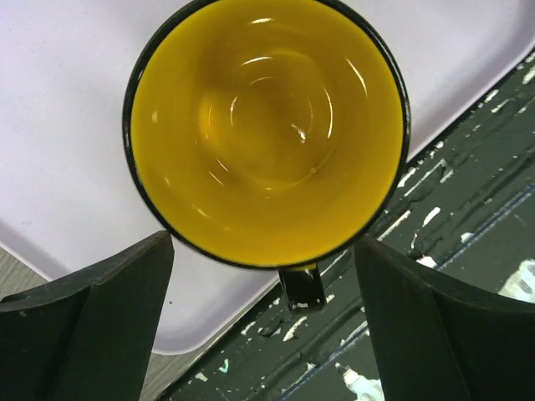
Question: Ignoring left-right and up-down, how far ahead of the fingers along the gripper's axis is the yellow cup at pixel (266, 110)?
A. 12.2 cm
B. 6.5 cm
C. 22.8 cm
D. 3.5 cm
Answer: B

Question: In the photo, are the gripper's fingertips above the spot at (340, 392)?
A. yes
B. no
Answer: A

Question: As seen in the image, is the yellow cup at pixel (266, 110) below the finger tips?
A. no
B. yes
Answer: A

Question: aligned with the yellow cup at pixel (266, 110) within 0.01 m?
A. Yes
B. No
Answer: B

